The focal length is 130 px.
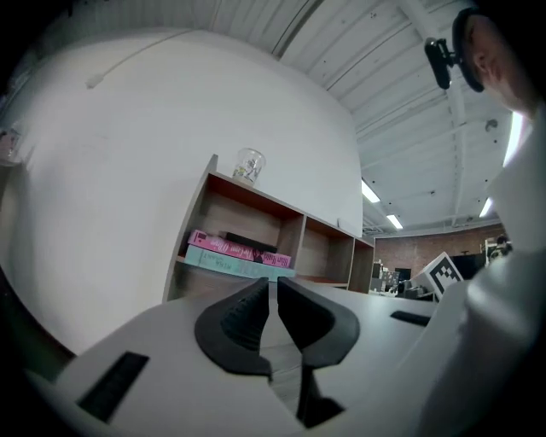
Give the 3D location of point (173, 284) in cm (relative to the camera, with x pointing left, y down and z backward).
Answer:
(23.9, 16.4, -24.7)

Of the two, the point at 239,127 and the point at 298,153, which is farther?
the point at 298,153

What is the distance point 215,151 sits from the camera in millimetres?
424

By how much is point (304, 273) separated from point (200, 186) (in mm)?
513

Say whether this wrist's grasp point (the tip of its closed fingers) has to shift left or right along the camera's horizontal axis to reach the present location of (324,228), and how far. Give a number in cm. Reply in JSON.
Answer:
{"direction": "right", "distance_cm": 20.2}

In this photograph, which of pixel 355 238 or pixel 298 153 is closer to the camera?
pixel 355 238

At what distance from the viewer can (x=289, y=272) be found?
307mm

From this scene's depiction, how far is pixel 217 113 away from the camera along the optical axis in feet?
1.448

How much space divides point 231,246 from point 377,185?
127.38 inches

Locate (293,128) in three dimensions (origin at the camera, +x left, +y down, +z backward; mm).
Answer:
(-123, -501, -637)

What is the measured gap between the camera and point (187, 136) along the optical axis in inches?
14.93

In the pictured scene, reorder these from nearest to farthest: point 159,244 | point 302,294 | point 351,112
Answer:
point 302,294 < point 159,244 < point 351,112

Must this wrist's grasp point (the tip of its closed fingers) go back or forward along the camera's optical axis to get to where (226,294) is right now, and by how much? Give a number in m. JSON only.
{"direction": "back", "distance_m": 0.035}

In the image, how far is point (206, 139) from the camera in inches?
16.20

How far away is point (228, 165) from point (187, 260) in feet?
1.181

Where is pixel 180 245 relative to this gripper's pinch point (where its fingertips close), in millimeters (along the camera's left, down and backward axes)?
(203, 7, -127)

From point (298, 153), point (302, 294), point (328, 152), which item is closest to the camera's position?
point (302, 294)

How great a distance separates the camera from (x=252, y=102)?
53.3 centimetres

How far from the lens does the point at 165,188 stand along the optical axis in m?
0.335

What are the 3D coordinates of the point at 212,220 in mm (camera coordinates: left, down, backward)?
(192, 11, -396)

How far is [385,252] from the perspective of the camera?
3.974 m

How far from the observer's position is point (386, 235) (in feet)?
13.520

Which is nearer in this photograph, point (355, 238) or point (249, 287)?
point (249, 287)

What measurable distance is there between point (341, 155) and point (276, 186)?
0.668 metres

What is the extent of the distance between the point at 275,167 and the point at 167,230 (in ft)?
1.530

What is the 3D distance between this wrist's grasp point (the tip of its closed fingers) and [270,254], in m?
0.191

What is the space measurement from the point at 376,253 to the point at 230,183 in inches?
238.48
